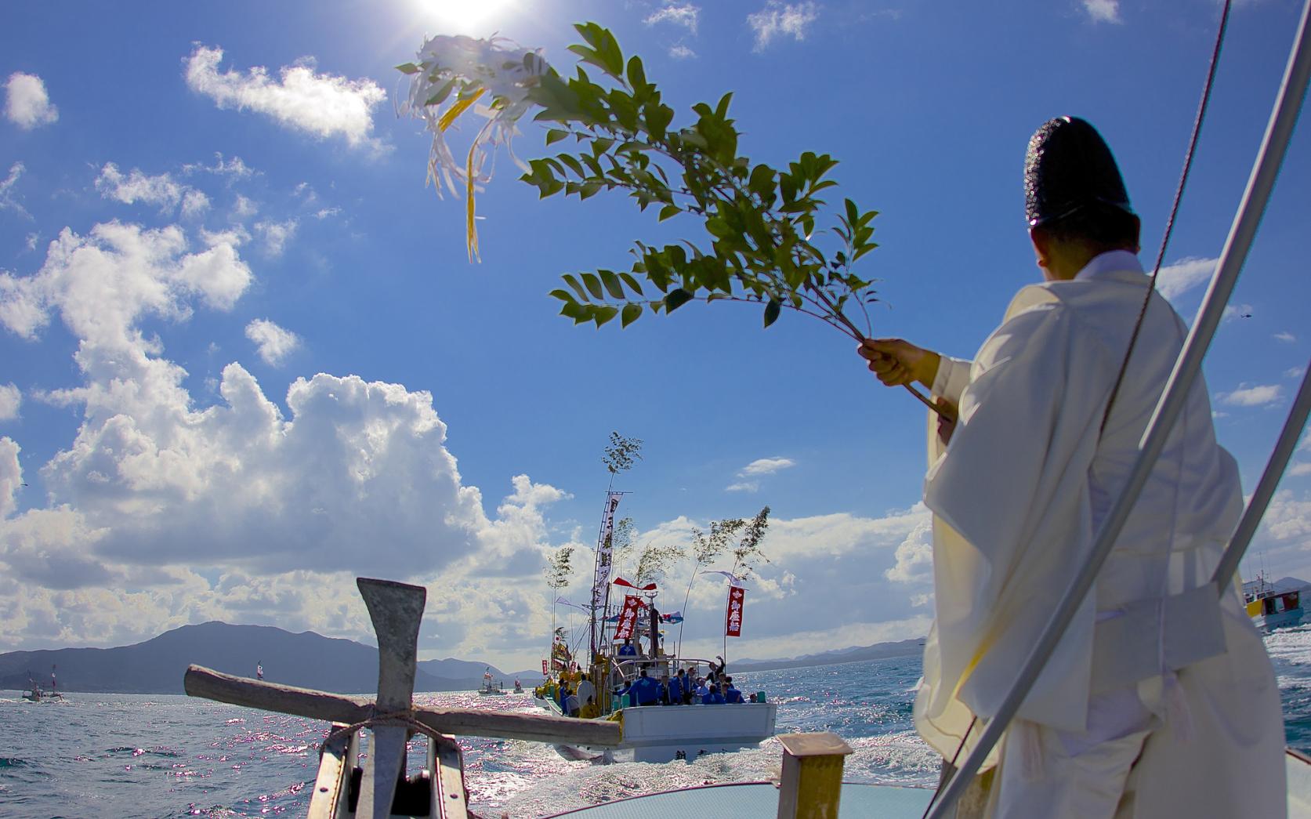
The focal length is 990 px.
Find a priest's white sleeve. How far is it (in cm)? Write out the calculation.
Position in the image: (1019, 512)
Endpoints: (991, 713), (1038, 288)
Span in the image = sqrt((1038 - 991)^2 + (713 - 288)^2) = 428 px
True span: about 72.1 cm
Distance from the camera = focal length * true span / span in the image = 990 * 72.1 / 428 = 166.8 cm
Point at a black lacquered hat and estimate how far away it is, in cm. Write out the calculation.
Position in the image: (1070, 172)
Endpoints: (1024, 179), (1116, 165)
Span in the image = sqrt((1116 - 1024)^2 + (179 - 165)^2) = 93 px
True span: about 17.4 cm
Distance from the camera = focal length * true span / span in the image = 990 * 17.4 / 93 = 185.2 cm
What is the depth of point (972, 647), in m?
1.672
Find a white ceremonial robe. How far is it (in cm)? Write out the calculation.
Position in the image: (1045, 539)
Endpoints: (1037, 288), (1139, 814)
Span in the image = sqrt((1139 - 1037)^2 + (814 - 288)^2) = 536 px
True span: about 90.1 cm
Distance from the camera = focal length * true span / span in the image = 990 * 90.1 / 536 = 166.4 cm
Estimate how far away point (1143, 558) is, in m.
1.662
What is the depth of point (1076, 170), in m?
1.837
